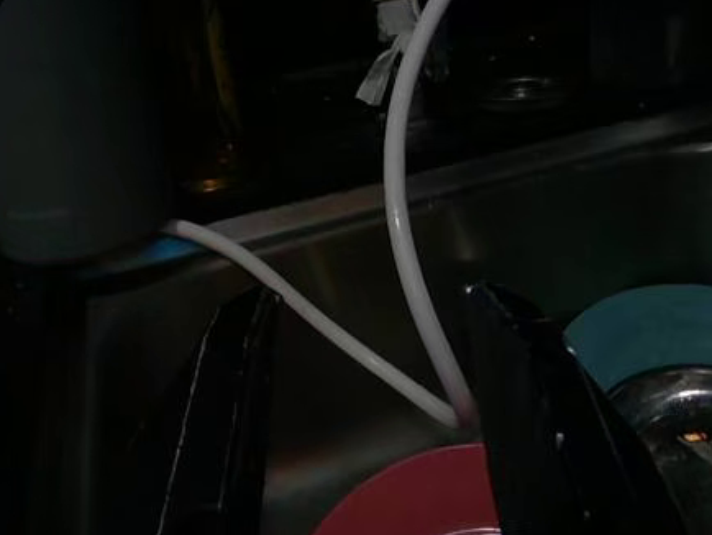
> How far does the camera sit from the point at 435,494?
34.2 centimetres
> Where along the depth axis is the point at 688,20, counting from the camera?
51.7 centimetres
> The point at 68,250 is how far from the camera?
35.9 centimetres
